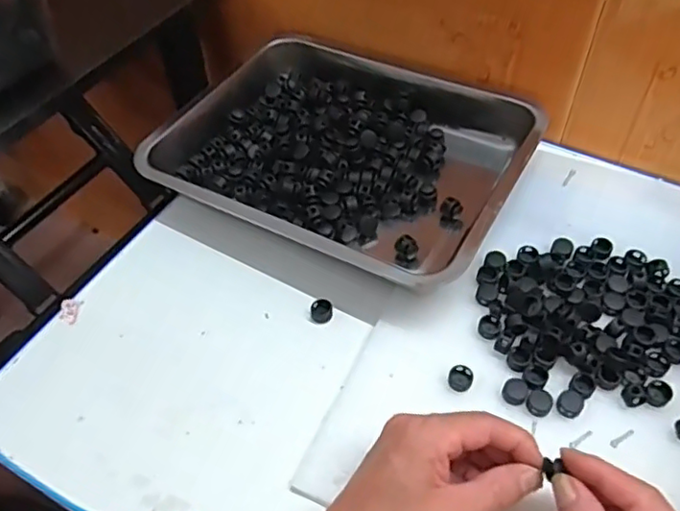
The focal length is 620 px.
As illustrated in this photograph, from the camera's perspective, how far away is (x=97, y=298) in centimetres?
51.5

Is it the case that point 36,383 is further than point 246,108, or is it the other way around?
point 246,108

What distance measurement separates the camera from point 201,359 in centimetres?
47.7

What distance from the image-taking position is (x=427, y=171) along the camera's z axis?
22.45 inches

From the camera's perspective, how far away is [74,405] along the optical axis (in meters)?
0.454

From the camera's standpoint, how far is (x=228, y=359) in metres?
0.476

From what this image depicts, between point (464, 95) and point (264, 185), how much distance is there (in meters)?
0.208

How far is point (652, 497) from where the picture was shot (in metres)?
0.314

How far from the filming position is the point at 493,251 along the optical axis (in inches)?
19.70

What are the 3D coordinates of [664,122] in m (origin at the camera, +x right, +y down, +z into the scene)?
(0.286, -0.117, 0.531)

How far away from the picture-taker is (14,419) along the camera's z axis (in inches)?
17.69

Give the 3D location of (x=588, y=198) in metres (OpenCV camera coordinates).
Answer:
(0.222, -0.051, 0.542)

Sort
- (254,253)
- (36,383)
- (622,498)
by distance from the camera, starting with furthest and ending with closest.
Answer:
(254,253), (36,383), (622,498)

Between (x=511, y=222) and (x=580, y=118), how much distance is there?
142 millimetres

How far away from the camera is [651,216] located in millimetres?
526

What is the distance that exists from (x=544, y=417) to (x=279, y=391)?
189 mm

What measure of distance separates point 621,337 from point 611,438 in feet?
0.257

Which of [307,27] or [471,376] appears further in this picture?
[307,27]

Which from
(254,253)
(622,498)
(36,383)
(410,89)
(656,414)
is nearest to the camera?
(622,498)

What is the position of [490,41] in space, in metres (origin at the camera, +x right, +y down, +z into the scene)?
(0.140, -0.198, 0.566)

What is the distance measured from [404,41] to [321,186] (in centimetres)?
19.4

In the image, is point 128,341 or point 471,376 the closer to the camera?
point 471,376

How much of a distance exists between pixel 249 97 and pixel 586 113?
331mm
